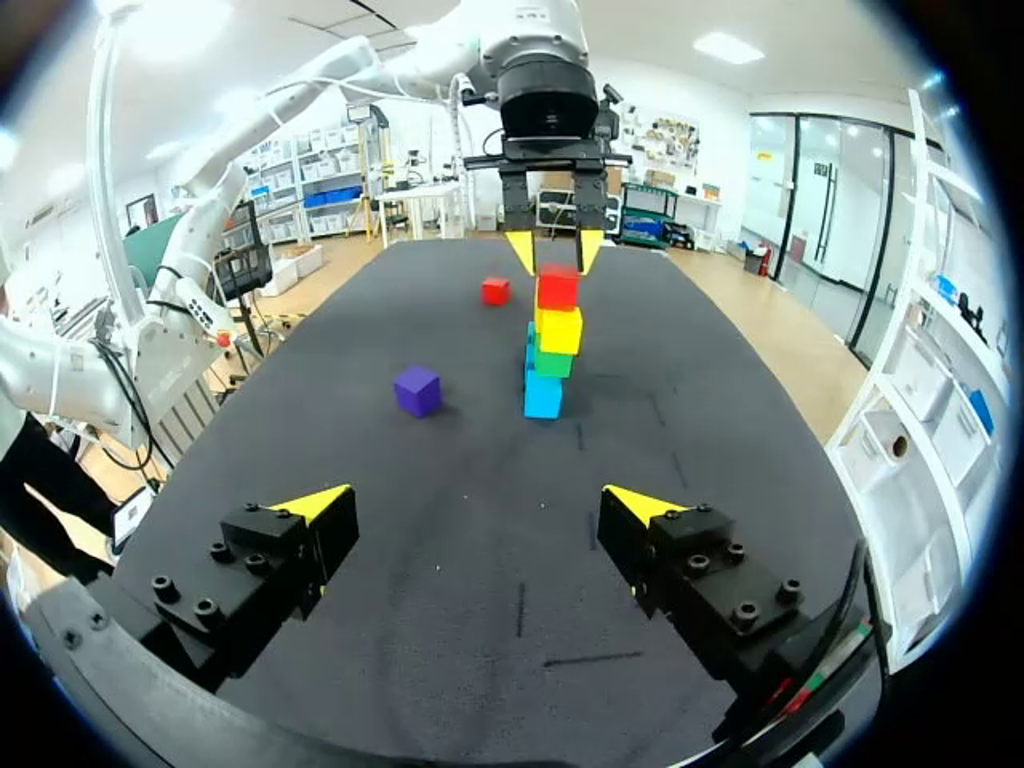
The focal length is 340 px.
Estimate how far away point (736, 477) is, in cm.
22.4
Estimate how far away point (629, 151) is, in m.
3.601
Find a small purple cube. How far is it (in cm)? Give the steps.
Pixel: (418, 388)
Edge pixels: (417, 367), (417, 416)
Span in pixels = 416 - 367 = 49 px
Physical span ≈ 4.4 cm
Depth = focal length * physical span / span in pixels = 340 * 4.4 / 49 = 30.5 cm
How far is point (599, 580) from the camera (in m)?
0.174
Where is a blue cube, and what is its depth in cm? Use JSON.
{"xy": [541, 404], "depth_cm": 28.7}
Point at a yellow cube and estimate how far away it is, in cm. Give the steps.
Pixel: (560, 328)
Edge pixels: (536, 331), (581, 331)
Span in pixels = 581 - 536 = 45 px
Physical span ≈ 3.6 cm
Depth = focal length * physical span / span in pixels = 340 * 3.6 / 45 = 27.2 cm
